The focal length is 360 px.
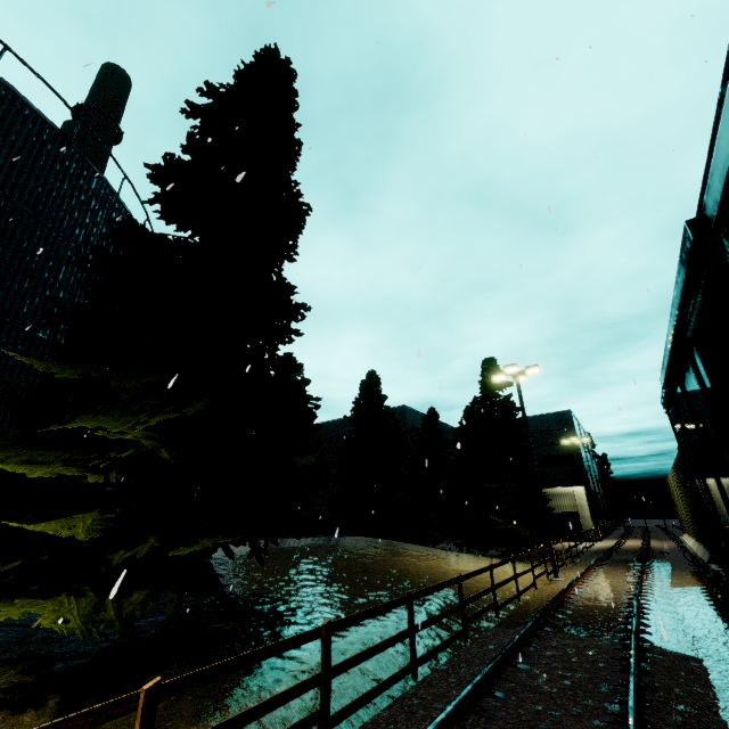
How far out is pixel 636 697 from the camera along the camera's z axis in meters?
5.45

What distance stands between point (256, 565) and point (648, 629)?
38.6 ft

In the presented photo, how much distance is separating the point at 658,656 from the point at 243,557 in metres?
13.0

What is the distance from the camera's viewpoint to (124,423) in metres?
6.82

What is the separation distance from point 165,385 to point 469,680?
794 cm

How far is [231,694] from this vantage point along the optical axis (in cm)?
518

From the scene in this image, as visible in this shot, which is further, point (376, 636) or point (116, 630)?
point (376, 636)

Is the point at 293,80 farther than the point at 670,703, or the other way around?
the point at 293,80

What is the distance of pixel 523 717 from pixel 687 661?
4.53 meters

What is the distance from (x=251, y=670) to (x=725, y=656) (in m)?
9.17

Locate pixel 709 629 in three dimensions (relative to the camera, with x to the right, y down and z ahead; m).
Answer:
(8.49, 6.53, 8.98)

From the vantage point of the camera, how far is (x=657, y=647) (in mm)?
7684

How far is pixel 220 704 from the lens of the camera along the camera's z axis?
4.95m

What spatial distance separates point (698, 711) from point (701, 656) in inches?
118

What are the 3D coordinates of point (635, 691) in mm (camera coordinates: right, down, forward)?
(4010, 4854, 5402)

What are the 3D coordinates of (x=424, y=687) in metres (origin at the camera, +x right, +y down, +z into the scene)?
(1.05, 5.65, 6.38)

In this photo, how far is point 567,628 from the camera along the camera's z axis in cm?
920

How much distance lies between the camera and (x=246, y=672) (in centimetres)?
579

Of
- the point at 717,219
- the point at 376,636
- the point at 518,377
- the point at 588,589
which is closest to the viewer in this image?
the point at 717,219

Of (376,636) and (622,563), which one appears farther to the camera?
(622,563)

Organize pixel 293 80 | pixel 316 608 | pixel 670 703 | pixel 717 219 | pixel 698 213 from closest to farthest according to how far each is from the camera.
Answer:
pixel 717 219
pixel 698 213
pixel 670 703
pixel 316 608
pixel 293 80

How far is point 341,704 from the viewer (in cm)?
559

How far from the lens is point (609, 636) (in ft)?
27.9
